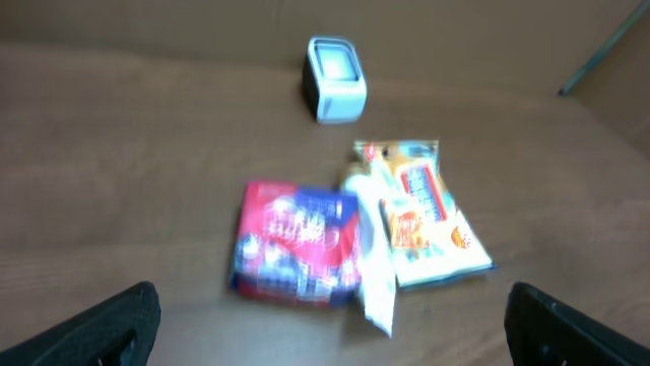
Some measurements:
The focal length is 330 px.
Q: In the left-right direction, how far is the red-and-purple packet near (x=295, y=245) from the fingers? Measure in cm. No need to be exact.
A: left 3 cm
Q: Check the distance from my fingertips to the white tube. Measure in cm. No need to be exact.
A: 26 cm
